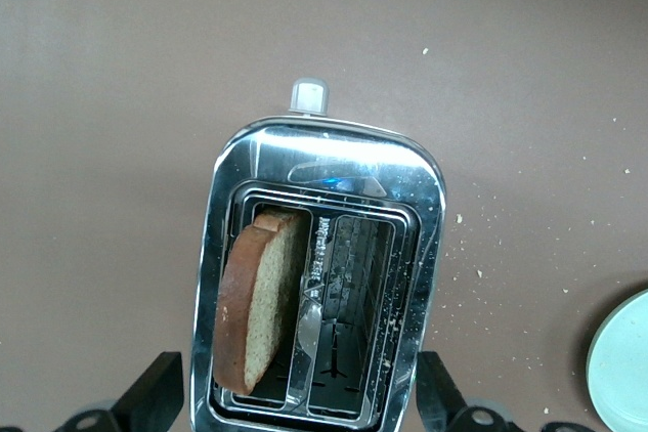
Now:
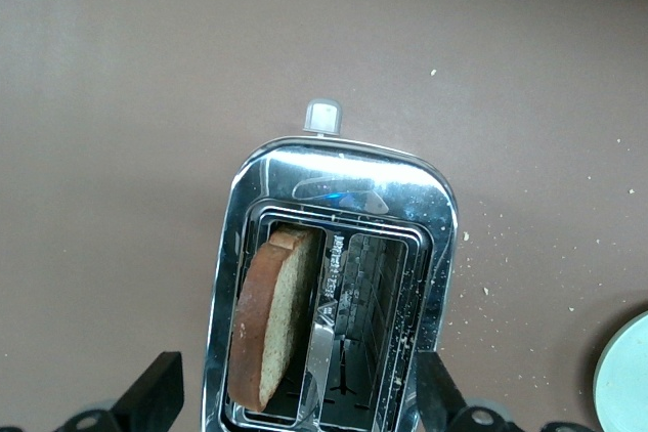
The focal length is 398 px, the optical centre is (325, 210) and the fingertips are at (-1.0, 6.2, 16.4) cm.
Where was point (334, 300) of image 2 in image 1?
[320, 283]
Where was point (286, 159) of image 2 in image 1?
[269, 139]
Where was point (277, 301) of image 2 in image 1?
[262, 284]
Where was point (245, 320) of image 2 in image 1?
[227, 304]
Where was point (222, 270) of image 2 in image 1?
[207, 254]
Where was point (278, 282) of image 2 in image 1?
[262, 264]
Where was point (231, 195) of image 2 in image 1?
[214, 177]
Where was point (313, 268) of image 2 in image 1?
[302, 252]
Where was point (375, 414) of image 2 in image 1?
[364, 396]
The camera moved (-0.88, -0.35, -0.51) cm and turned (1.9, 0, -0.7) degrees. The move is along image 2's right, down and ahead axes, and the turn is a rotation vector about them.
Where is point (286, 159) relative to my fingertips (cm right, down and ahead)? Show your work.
Same point in image 1: (269, 139)
Lens distortion: small
Without the rotation = (269, 139) rotated by (-1.9, 0, 0.7) degrees = (270, 152)
Shift in x = 270 - 286 = -16 px
Pixels from centre = 270 - 325 = -55 px
Depth = (focal length * move right - pixels from centre * move ahead) / shift = (398 * (-0.88) - (-55) * (-0.51)) / (-16) = (-350.24 - 28.05) / (-16) = -378.29 / (-16) = 23.6 cm
Right of the camera = (x - centre x) * depth / focal length = (286 - 325) * 23.6 / 398 = -2.3 cm
Down from the camera = (y - centre y) * depth / focal length = (159 - 210) * 23.6 / 398 = -3.0 cm
Offset = (right, down, depth) - fingertips = (-2.3, -3.0, 23.6) - (-1.0, 6.2, 16.4) = (-1.3, -9.2, 7.2) cm
If I closed now, would that point be between the fingertips? no
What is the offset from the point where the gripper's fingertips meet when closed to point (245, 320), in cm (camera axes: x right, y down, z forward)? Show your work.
Same point in image 1: (227, 304)
Lens distortion: small
Without the rotation = (227, 304) rotated by (-1.9, 0, 0.7) degrees = (225, 317)
Shift in x = 225 - 245 = -20 px
Pixels from centre = 225 - 325 = -100 px
Depth = (focal length * move right - pixels from centre * move ahead) / shift = (398 * (-0.88) - (-100) * (-0.51)) / (-20) = (-350.24 - 51) / (-20) = -401.24 / (-20) = 20.1 cm
Right of the camera = (x - centre x) * depth / focal length = (245 - 325) * 20.1 / 398 = -4.0 cm
Down from the camera = (y - centre y) * depth / focal length = (320 - 210) * 20.1 / 398 = 5.6 cm
Offset = (right, down, depth) - fingertips = (-4.0, 5.6, 20.1) - (-1.0, 6.2, 16.4) = (-3.0, -0.6, 3.7) cm
If I closed now, would that point be between the fingertips? no
